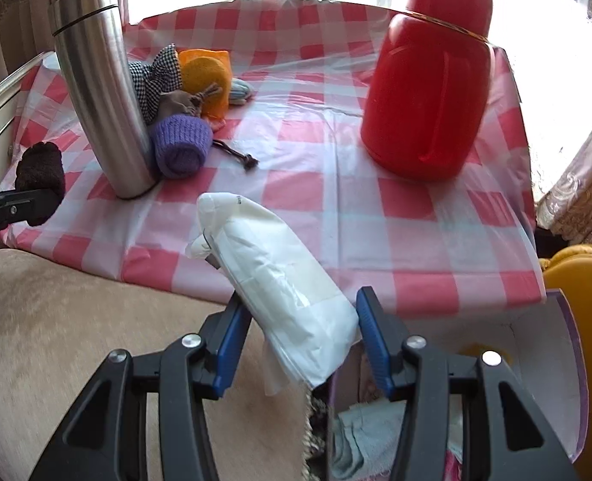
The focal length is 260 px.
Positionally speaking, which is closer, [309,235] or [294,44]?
[309,235]

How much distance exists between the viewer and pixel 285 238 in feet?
0.414

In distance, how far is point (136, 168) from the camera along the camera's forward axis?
21.9cm

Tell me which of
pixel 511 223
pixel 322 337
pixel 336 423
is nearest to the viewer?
pixel 322 337

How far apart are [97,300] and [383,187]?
28.4 centimetres

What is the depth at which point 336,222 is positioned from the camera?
0.221 metres

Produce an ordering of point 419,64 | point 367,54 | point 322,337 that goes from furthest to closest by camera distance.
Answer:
1. point 367,54
2. point 419,64
3. point 322,337

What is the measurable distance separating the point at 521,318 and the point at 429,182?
254 mm

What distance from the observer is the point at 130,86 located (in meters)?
0.170

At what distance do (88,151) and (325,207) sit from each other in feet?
1.260

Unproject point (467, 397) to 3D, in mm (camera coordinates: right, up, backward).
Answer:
(56, -53, -62)

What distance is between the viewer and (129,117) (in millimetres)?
184

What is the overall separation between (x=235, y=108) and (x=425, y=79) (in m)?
0.275

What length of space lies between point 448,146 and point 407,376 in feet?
0.610

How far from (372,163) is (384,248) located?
0.111 m

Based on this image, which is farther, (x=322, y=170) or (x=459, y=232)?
(x=322, y=170)

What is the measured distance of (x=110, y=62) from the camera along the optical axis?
13.5 centimetres

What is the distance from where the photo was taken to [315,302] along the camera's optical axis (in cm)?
10.7

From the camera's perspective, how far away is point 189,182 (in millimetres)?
250

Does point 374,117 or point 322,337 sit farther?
point 374,117

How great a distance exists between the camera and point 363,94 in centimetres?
39.2

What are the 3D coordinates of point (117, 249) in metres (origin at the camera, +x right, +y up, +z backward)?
(-0.163, -0.010, -0.200)

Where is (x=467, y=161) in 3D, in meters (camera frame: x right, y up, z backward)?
(0.228, 0.102, -0.284)
